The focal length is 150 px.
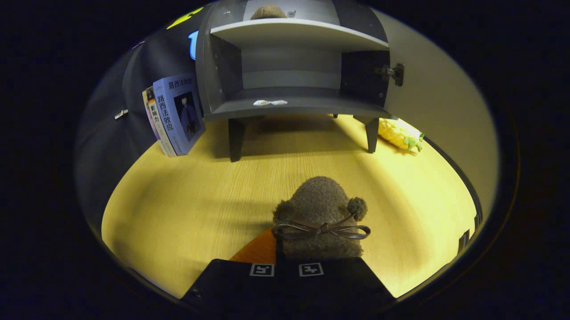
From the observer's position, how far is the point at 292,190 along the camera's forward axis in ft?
0.794

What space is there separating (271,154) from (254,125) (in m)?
0.188

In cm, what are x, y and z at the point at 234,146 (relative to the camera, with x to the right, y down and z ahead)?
(-11.4, -4.8, 29.2)

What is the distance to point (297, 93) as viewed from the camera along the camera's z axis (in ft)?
1.017

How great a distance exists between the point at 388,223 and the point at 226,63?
19.21 inches

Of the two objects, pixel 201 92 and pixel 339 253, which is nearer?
pixel 339 253

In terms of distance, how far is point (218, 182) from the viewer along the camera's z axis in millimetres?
252

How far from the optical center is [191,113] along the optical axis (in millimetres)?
345

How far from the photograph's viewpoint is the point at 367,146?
0.360 m

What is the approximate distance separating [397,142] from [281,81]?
41.3cm

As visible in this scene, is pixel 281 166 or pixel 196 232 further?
pixel 281 166

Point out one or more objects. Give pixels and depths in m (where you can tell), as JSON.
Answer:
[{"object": "grey shoe cabinet", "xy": [294, 109], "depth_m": 0.217}, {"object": "yellow pineapple toy", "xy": [398, 133], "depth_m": 0.312}, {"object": "brown fuzzy shoe", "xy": [320, 200], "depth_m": 0.131}, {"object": "hinge", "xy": [394, 72]}, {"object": "small white scrap", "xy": [265, 102], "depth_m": 0.235}]

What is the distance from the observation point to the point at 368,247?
149 mm

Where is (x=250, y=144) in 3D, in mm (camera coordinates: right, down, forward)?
(-94, -61, 357)

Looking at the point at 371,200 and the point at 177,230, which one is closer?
the point at 177,230

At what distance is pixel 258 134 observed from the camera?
402 millimetres

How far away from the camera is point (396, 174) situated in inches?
10.60

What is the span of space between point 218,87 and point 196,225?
295 millimetres
